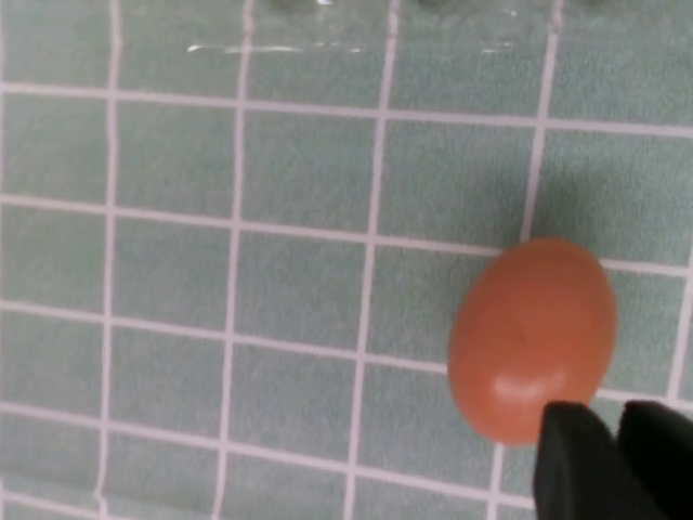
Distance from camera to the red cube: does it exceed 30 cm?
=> Not in the image.
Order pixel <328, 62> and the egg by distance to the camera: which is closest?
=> The egg.
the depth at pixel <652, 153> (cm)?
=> 19.4 cm.
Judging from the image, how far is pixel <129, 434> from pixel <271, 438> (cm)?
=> 5.8 cm.
